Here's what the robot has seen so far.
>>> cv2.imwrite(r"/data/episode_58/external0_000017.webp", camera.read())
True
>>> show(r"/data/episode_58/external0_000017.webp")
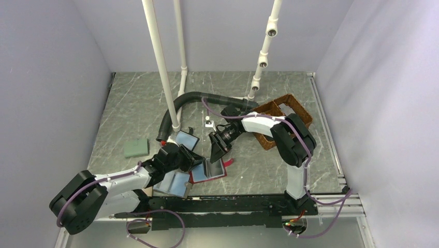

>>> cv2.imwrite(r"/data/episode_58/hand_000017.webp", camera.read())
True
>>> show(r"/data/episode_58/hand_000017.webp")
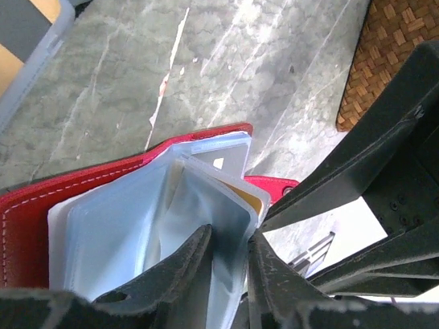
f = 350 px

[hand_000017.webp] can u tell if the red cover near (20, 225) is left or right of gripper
That's left.
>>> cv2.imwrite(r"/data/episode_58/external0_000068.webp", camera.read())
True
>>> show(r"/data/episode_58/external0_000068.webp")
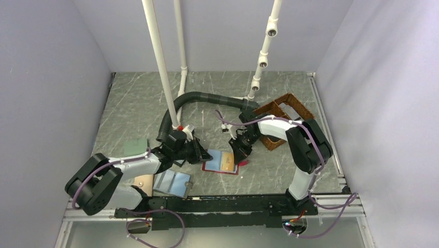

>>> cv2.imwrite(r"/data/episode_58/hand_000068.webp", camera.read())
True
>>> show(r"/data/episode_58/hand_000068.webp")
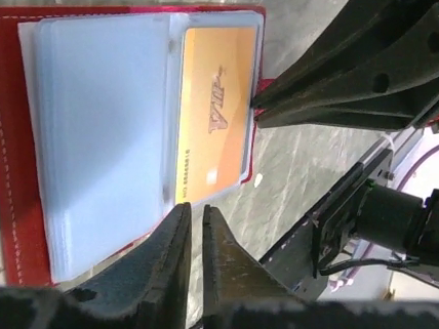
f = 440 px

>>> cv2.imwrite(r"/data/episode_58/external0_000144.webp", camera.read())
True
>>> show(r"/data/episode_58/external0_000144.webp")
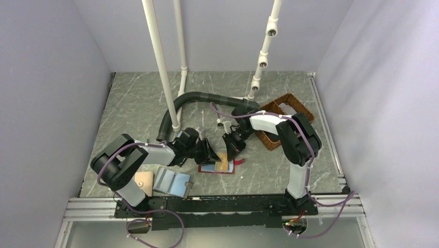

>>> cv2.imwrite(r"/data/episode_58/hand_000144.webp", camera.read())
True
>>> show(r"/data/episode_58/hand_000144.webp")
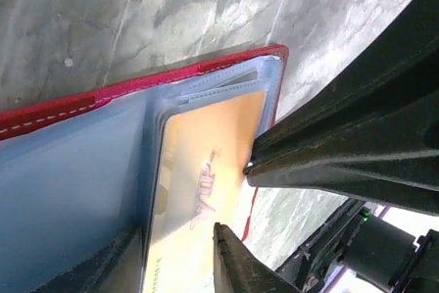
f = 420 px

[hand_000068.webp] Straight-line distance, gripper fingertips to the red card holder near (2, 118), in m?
It measures 0.070 m.
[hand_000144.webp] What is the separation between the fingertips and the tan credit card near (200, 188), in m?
About 0.017 m from the tan credit card near (200, 188).
